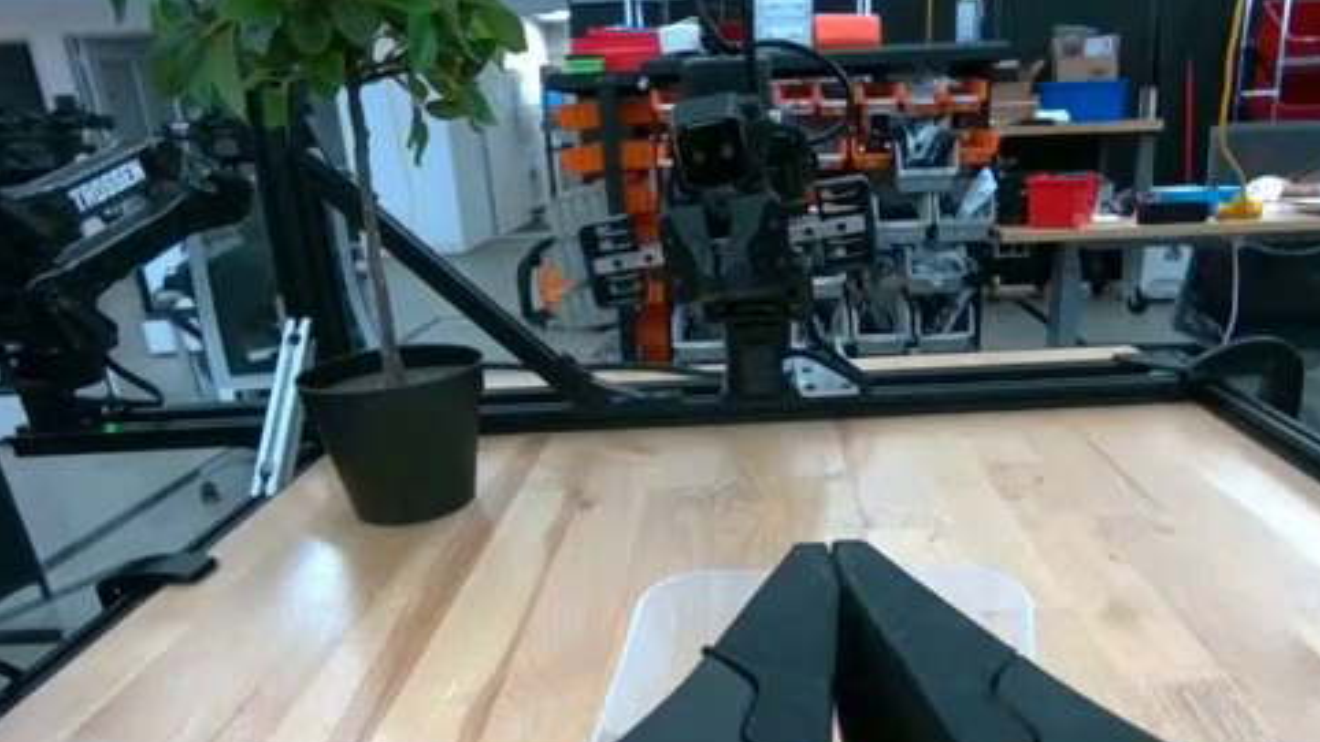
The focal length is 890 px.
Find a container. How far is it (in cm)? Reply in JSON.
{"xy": [1094, 97], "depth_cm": 355.2}
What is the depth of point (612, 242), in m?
0.595
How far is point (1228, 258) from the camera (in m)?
2.655
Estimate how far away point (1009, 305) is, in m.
3.668
